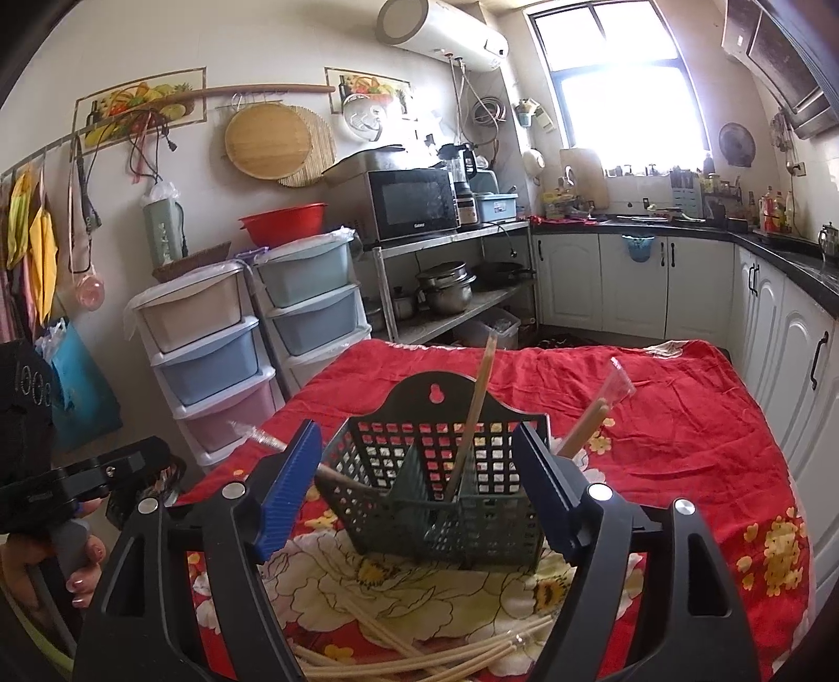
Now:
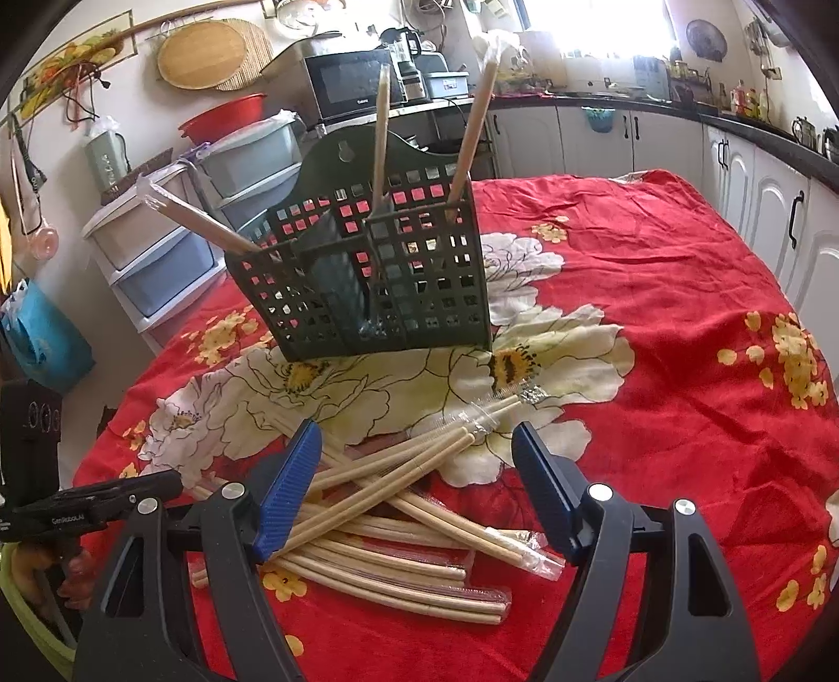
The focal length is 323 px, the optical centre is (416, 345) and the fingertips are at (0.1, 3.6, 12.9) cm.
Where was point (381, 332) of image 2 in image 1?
[443, 540]
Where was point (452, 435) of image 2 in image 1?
[501, 646]
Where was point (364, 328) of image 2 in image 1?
[428, 533]
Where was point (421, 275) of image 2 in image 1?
[492, 517]
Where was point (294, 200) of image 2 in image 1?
[378, 419]
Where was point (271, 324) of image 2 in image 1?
[346, 524]
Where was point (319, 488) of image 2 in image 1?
[393, 671]
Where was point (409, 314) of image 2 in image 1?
[474, 539]
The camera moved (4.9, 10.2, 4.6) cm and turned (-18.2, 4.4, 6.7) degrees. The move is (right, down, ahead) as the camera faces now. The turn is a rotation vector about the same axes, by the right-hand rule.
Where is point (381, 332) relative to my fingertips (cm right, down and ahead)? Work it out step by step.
Same point in image 1: (443, 540)
Lens distortion: too large to triangulate
Estimated depth ≈ 23.5 cm
Right of the camera = (x - centre x) * depth / focal length = (381 - 416) * 23.5 / 323 = -2.5 cm
Down from the camera = (y - centre y) * depth / focal length = (332 - 345) * 23.5 / 323 = -0.9 cm
Offset = (right, down, depth) - fingertips = (-2.5, -0.9, 23.5) - (0.1, 3.6, 12.9) = (-2.6, -4.5, 10.6) cm
Between the fingers? no
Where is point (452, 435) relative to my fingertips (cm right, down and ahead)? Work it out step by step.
Same point in image 1: (501, 646)
Lens distortion: too large to triangulate
Estimated depth ≈ 16.4 cm
Right of the camera = (x - centre x) * depth / focal length = (452 - 416) * 16.4 / 323 = 1.8 cm
Down from the camera = (y - centre y) * depth / focal length = (435 - 345) * 16.4 / 323 = 4.6 cm
Offset = (right, down, depth) - fingertips = (1.8, 4.6, 16.4) - (0.1, 3.6, 12.9) = (1.7, 1.0, 3.5) cm
Between the fingers? no
